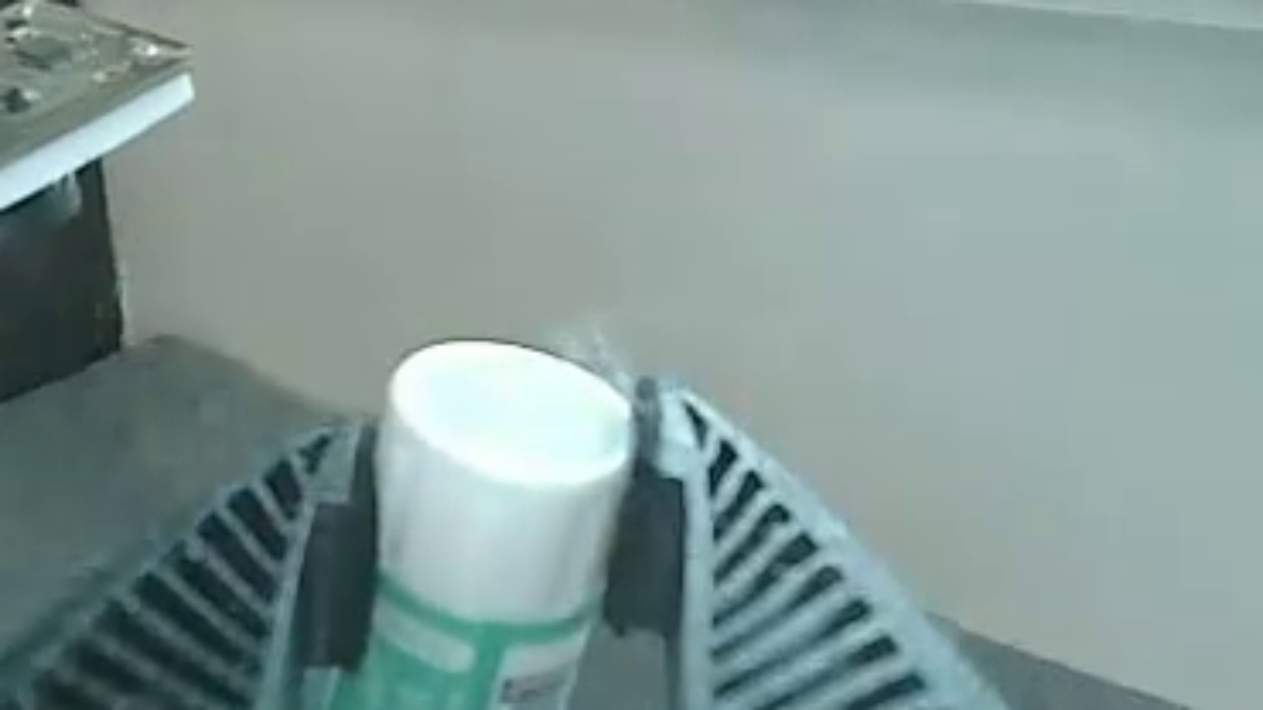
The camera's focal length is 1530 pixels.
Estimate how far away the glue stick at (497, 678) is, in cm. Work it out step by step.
Actual size ≈ 1.8 cm
Endpoints: (366, 652), (570, 693)
Size in pixels = √((570 - 366)² + (693 - 652)²) = 208 px
Depth = focal length · actual size / size in pixels = 1530 · 1.8 / 208 = 13.2 cm
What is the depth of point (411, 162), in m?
0.65
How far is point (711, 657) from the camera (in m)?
0.10
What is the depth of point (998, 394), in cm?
51.5
